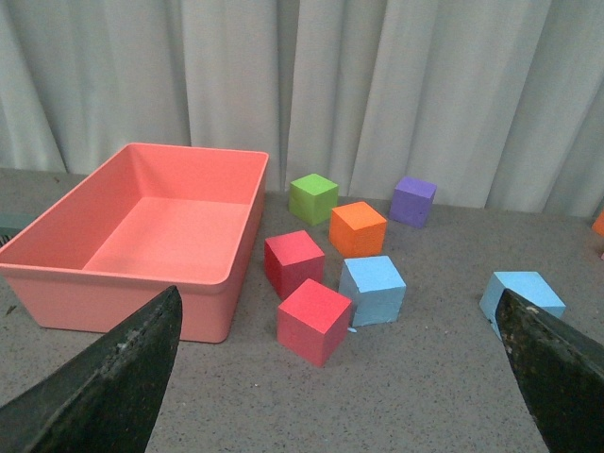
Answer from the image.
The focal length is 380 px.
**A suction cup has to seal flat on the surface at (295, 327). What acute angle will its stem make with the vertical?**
88 deg.

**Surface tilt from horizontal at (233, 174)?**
88 deg.

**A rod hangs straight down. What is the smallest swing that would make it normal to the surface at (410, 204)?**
88 deg.

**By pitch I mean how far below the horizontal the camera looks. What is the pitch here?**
33 deg.

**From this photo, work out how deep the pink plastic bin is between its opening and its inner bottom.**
10.2 cm.

